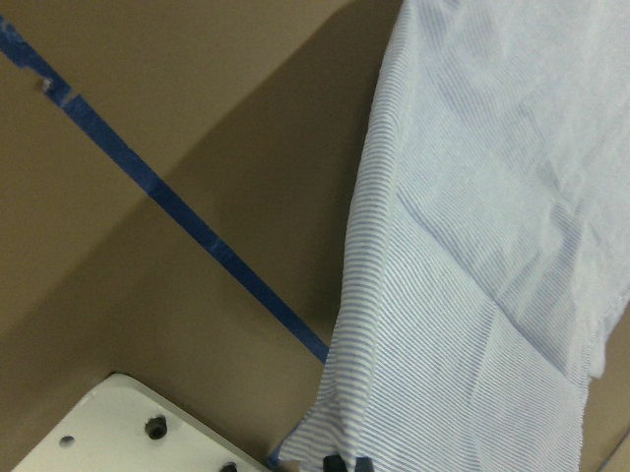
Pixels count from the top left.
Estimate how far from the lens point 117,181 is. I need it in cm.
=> Looks like 22.0 cm.
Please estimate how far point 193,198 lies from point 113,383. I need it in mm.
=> Somewhere around 103 mm.
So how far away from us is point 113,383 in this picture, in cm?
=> Roughly 23.2 cm.
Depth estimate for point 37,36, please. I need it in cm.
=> Maybe 19.4 cm.
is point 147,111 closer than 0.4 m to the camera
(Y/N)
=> Y
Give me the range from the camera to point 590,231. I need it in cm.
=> Approximately 37.7 cm.
